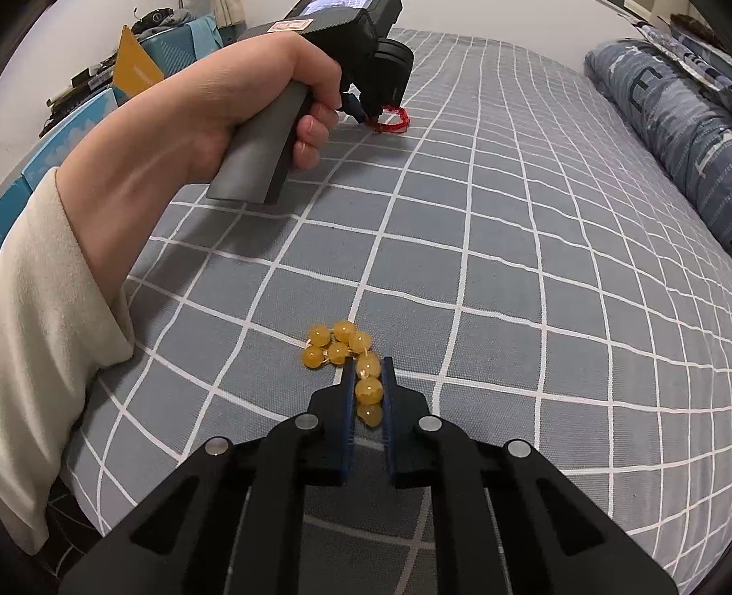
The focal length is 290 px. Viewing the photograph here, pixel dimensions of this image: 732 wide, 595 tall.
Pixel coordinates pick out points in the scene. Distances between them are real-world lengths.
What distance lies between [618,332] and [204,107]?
250mm

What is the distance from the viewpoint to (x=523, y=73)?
20.60 inches

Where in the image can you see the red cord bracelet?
(394, 119)

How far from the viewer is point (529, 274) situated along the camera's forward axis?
0.486ft

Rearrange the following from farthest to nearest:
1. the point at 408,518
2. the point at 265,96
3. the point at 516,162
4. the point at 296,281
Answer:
the point at 516,162 → the point at 296,281 → the point at 265,96 → the point at 408,518

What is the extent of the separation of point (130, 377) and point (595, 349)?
0.836 ft

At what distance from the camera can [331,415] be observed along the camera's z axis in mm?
78

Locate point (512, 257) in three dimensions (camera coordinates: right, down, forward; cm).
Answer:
(8.7, -2.4, 15.5)

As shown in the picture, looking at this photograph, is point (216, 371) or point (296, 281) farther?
point (296, 281)

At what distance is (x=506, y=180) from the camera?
203 millimetres

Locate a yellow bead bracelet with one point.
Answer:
(345, 349)

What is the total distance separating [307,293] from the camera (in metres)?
0.143

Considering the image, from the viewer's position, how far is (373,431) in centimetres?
10.6

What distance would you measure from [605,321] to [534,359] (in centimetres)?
6.5

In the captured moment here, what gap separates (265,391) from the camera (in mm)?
114

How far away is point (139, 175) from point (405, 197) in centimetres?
15.7

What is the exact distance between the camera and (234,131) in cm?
11.9

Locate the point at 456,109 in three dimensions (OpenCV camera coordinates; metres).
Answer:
(0.124, -0.258, 0.321)

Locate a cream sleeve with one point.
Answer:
(40, 347)

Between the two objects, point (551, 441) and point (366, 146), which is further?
point (366, 146)
